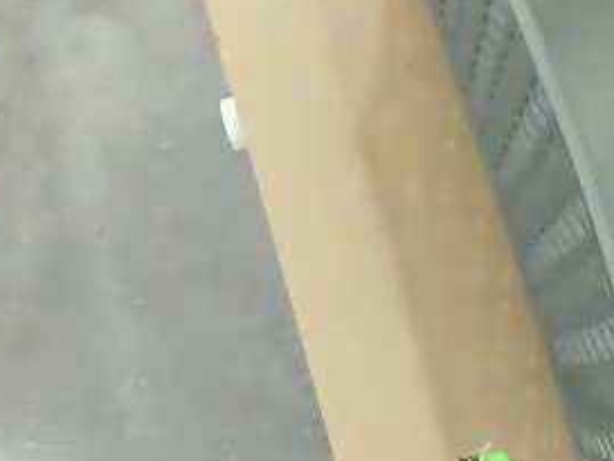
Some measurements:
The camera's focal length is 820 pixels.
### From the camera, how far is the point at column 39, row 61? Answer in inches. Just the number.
52.6

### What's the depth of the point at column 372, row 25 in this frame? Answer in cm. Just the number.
34.7

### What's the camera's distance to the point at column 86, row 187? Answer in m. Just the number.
1.277

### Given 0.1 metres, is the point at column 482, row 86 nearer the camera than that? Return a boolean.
False

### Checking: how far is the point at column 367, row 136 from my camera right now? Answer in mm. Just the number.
337

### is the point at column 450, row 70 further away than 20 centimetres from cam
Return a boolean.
True

